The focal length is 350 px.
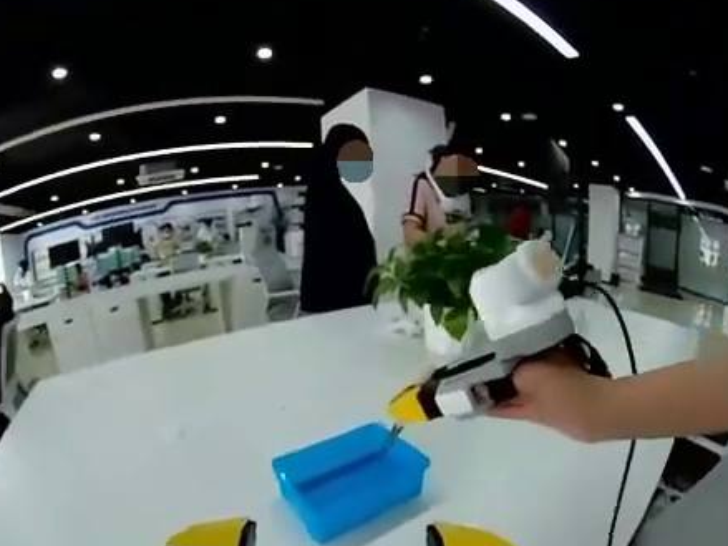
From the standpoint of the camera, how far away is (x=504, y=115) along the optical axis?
3695 millimetres

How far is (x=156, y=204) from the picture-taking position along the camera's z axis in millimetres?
4644

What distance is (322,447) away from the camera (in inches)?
16.42

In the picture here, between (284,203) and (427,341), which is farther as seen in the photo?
(284,203)

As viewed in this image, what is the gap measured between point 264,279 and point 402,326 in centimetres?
171.9

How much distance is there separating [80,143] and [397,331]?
4.30m

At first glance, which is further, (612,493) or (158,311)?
(158,311)

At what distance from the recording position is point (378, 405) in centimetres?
61.5

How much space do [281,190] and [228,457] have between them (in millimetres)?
5659

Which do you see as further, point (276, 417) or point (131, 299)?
point (131, 299)

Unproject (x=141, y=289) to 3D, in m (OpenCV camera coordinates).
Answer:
(-1.680, 0.044, 2.297)

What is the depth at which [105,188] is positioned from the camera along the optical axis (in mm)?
4309

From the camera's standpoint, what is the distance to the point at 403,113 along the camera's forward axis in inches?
126.11

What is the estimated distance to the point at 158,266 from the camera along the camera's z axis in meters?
4.28

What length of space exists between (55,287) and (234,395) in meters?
4.92

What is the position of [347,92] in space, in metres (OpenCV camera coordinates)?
(-0.143, -1.926, 3.347)

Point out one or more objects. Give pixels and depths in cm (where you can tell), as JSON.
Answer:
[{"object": "plant", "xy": [433, 274], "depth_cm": 79.3}, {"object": "container", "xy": [350, 487]}]

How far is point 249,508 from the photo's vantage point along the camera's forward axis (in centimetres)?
35.0
